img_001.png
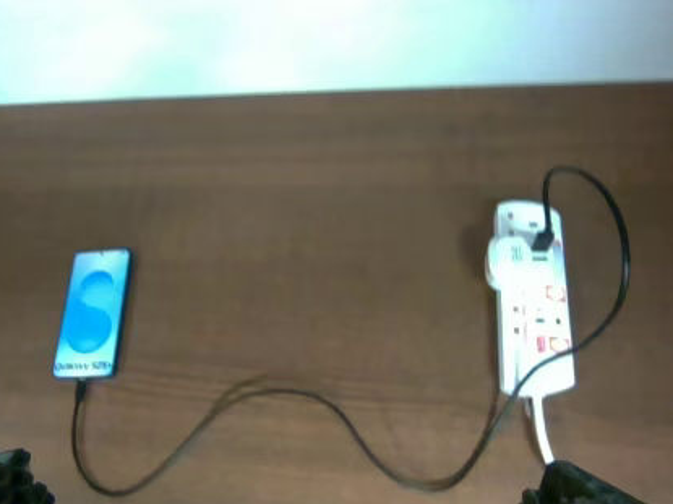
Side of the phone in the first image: left.
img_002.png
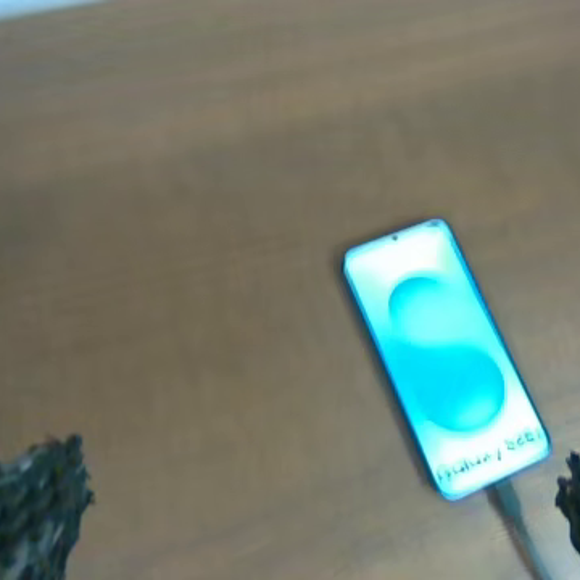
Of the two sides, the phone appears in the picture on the right.
